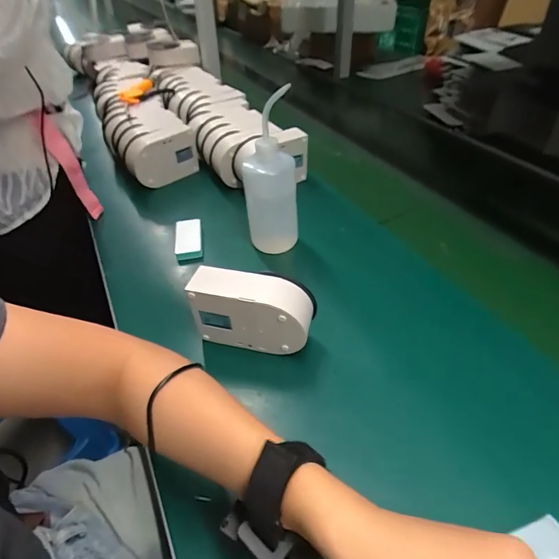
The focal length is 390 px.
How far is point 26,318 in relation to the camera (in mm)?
274

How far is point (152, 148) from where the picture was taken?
73.9cm

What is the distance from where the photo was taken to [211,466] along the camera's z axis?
0.27 metres

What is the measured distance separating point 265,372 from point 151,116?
23.38 inches

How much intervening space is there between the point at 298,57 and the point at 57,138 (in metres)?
1.10

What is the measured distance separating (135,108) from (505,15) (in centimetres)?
140.9

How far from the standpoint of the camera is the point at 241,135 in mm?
723

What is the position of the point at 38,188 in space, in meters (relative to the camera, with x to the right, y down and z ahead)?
(-0.396, -0.150, 0.636)

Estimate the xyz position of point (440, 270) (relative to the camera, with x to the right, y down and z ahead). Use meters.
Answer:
(0.254, -0.014, 0.612)

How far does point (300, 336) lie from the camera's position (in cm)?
43.2

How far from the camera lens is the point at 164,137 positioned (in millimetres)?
726

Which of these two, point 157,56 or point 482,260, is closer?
point 482,260

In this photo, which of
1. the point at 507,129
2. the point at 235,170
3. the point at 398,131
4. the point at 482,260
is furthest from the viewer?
the point at 398,131

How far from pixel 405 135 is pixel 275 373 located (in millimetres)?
724

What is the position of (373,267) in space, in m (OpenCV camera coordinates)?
(0.153, -0.020, 0.629)

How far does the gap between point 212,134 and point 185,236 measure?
0.22 meters

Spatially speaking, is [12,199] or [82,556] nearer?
[82,556]

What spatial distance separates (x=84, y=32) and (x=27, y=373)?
122.3 cm

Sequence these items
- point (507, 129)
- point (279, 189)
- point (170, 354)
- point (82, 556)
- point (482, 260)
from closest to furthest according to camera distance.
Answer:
1. point (170, 354)
2. point (82, 556)
3. point (279, 189)
4. point (482, 260)
5. point (507, 129)

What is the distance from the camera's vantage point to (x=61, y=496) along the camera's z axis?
434mm

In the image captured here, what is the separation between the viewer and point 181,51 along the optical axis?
3.522ft

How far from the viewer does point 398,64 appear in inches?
51.34
